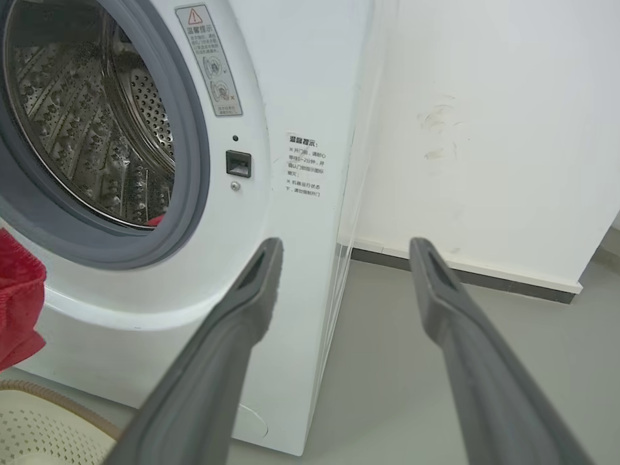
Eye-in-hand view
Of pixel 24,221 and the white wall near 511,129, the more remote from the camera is the white wall near 511,129.
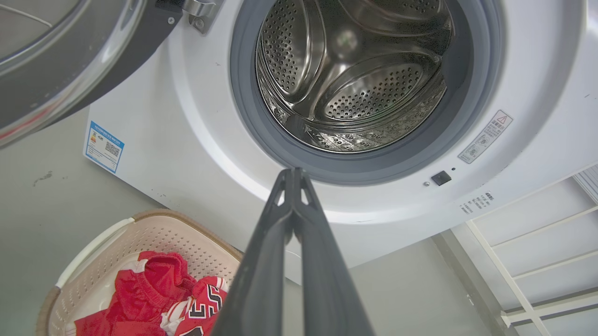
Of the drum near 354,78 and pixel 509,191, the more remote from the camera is the drum near 354,78.
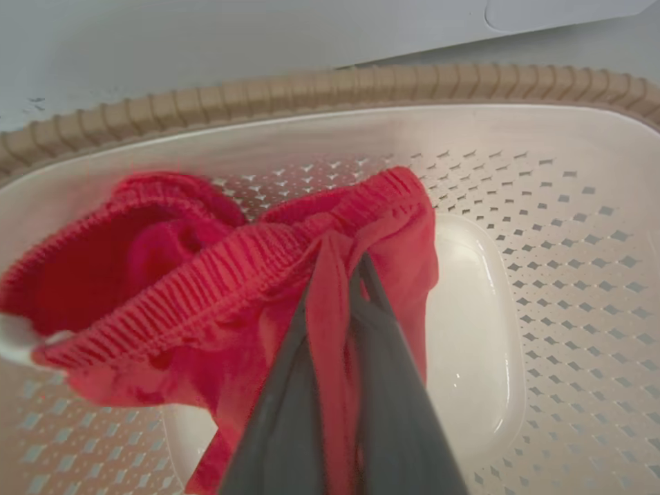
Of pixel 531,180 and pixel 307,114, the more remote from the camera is pixel 531,180.
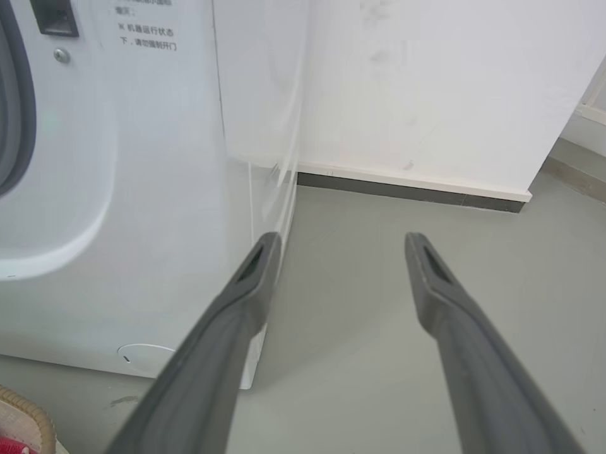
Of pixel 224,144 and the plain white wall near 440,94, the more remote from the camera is the plain white wall near 440,94.
